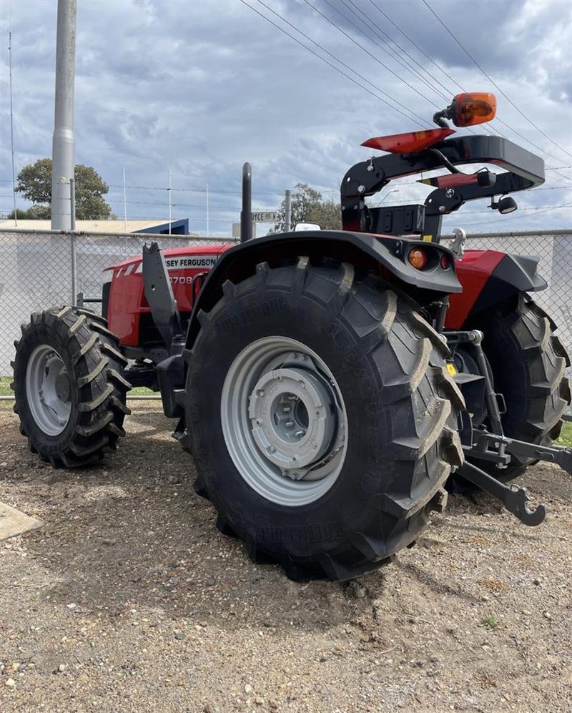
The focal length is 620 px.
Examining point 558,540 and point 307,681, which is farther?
point 558,540

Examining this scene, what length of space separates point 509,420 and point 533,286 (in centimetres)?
84

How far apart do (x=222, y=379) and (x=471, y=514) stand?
1810mm

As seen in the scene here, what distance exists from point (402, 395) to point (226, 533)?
1277 millimetres

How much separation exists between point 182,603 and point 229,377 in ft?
3.40

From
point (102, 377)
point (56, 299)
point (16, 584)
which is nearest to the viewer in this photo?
point (16, 584)

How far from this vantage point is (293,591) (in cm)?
272

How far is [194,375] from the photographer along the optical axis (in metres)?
3.10

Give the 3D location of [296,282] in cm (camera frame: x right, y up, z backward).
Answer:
(4, 32, -266)

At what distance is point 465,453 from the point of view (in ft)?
10.5

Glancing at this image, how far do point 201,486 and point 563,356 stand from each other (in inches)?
97.8

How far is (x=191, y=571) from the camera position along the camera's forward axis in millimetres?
2900

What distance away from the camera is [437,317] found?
3148mm

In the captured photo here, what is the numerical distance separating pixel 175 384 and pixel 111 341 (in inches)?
39.0

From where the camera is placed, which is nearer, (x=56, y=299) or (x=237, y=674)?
(x=237, y=674)

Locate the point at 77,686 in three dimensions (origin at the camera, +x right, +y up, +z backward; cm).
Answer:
(-71, -113, -213)

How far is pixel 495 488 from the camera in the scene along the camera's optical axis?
116 inches

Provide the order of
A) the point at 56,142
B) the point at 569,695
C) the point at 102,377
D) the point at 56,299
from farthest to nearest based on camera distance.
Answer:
the point at 56,142 → the point at 56,299 → the point at 102,377 → the point at 569,695

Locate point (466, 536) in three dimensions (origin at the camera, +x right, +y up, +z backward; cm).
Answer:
(99, -99, -342)

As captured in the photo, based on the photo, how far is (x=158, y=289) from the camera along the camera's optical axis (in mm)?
4617

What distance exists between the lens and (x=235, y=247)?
9.74 feet

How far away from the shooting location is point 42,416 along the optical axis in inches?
187

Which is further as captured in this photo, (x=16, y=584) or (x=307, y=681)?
(x=16, y=584)
